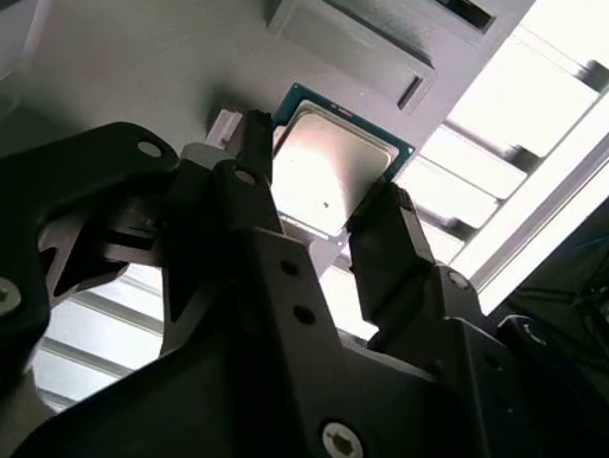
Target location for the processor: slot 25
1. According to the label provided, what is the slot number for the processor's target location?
The processor's target location is slot 25.
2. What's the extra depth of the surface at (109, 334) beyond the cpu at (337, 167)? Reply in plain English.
Measured from the camera, the surface at (109, 334) sits behind the cpu at (337, 167) by 12.5 centimeters.
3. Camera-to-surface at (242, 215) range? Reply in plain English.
The surface at (242, 215) is at a depth of 10.0 centimeters.
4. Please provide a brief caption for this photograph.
Robotic gripper holding a computer processor
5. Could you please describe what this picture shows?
A black mechanical gripper holds a square processor with a metallic lid near a grey surface, with bright white panels visible in the background.
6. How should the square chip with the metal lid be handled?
Gently, by its edges
